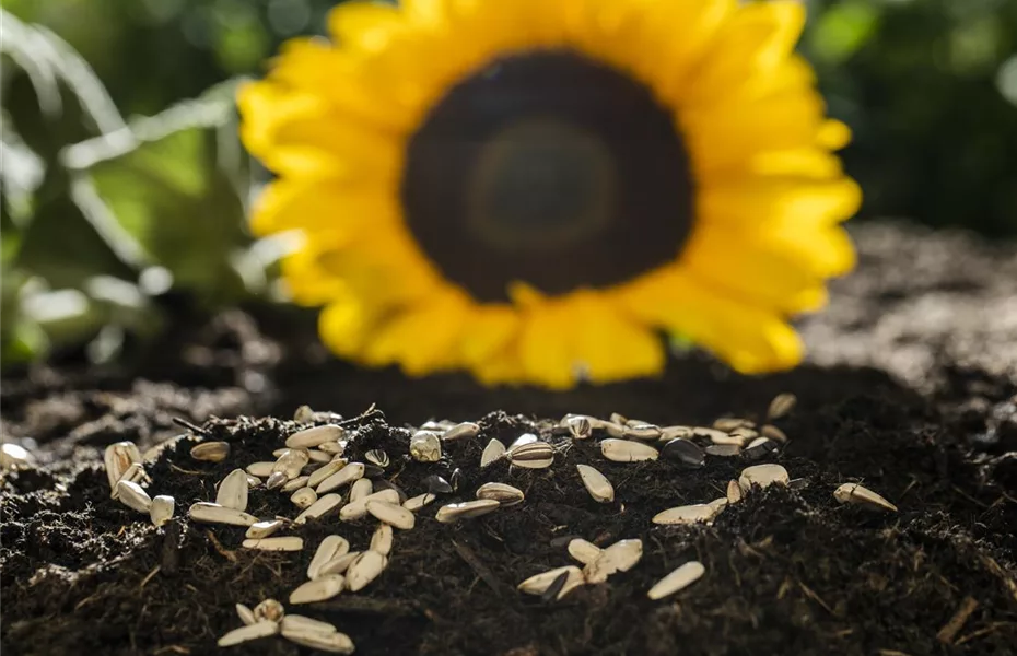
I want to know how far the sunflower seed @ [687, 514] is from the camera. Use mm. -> 308 mm.
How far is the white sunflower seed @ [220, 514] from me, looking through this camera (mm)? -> 312 mm.
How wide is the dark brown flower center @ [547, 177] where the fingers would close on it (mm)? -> 80 mm.
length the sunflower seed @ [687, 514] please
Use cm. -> 1.2 cm.
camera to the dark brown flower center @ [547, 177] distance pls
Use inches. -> 18.7 in.
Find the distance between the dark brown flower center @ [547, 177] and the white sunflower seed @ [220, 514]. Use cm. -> 19.1 cm.
